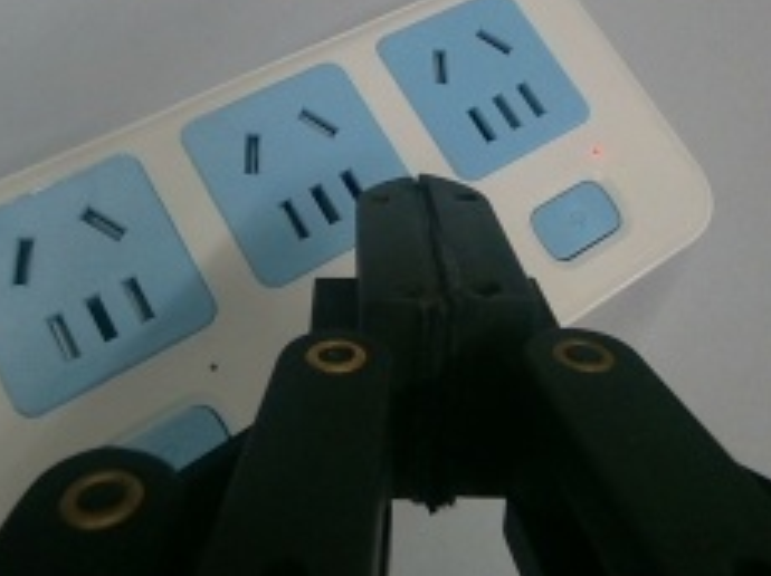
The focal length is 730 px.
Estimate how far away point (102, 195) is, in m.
0.12
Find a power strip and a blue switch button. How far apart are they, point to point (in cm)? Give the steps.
Power strip: pixel (142, 276), depth ~ 12.0 cm
Blue switch button: pixel (574, 222), depth ~ 14.0 cm
Difference in the image plane ~ 7.8 cm
Depth difference = 14.0 - 12.0 = 2.0 cm
Distance = sqrt(difference in the image plane**2 + depth difference**2) = sqrt(7.8**2 + 2.0**2) = 8.1 cm
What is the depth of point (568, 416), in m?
0.06
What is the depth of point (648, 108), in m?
0.15
